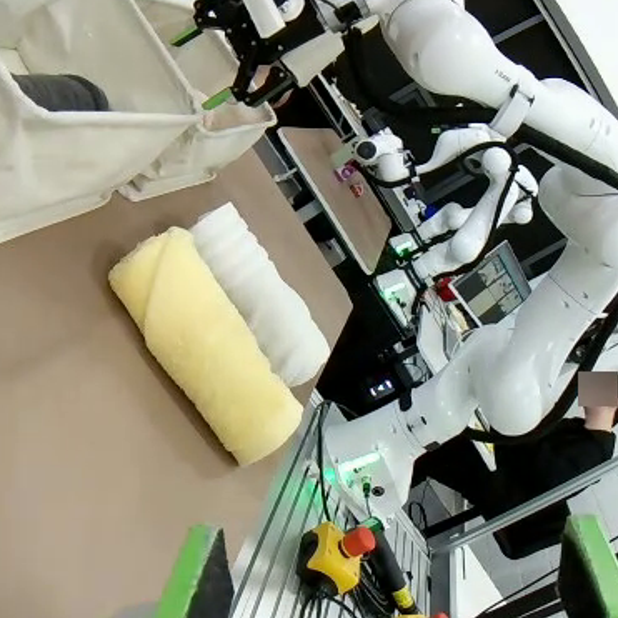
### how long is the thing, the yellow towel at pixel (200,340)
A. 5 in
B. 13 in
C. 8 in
C

